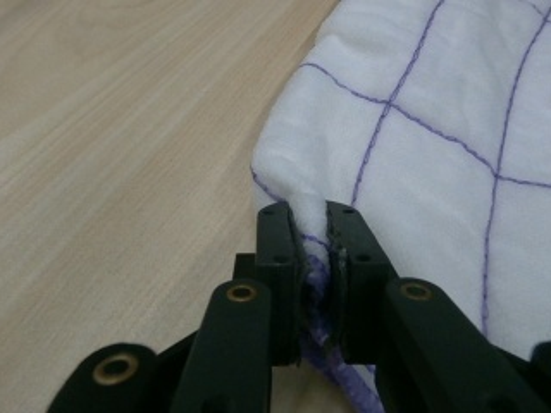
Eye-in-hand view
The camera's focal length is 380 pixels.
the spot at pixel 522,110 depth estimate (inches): 6.3
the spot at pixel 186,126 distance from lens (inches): 5.4
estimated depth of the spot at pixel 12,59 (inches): 5.8
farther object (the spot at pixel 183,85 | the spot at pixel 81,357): spot at pixel 183,85
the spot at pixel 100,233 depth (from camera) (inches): 4.6
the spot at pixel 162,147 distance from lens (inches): 5.2
